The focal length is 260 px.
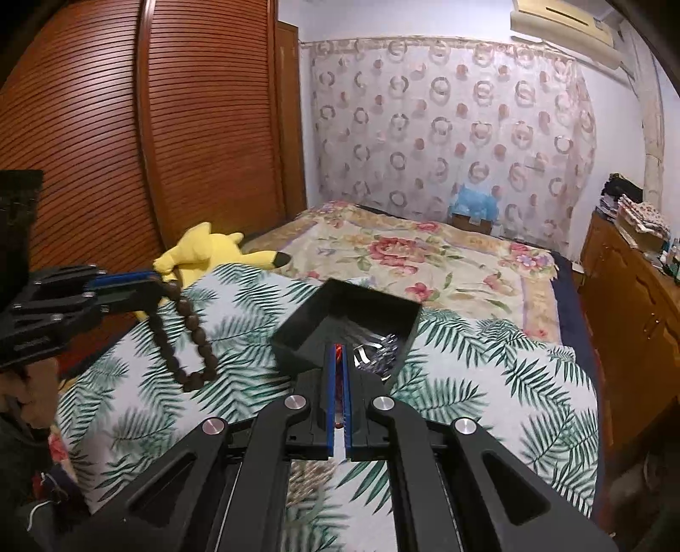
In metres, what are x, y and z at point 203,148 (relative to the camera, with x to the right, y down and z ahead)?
(-0.556, -0.571, 0.868)

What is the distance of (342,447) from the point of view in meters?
0.215

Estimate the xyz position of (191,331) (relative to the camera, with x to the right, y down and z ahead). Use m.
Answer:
(-0.102, 0.031, 0.159)

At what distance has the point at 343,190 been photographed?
2.262 metres

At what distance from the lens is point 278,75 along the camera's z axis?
1025mm

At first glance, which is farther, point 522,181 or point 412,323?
point 522,181

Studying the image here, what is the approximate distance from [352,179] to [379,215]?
0.895 m

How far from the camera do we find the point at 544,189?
136.1cm

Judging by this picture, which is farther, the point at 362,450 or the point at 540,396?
the point at 540,396

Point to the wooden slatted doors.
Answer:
(128, 140)

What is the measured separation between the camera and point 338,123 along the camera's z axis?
1916 millimetres

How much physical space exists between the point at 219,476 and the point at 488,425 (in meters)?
0.267

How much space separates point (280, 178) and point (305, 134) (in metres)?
1.112

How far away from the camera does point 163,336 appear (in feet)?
0.488

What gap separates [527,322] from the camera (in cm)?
70.9

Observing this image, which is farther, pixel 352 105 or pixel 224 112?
pixel 352 105

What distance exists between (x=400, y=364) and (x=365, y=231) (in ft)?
3.695

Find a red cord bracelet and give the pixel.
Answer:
[338,350]

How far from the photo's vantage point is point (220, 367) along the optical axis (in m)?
0.297
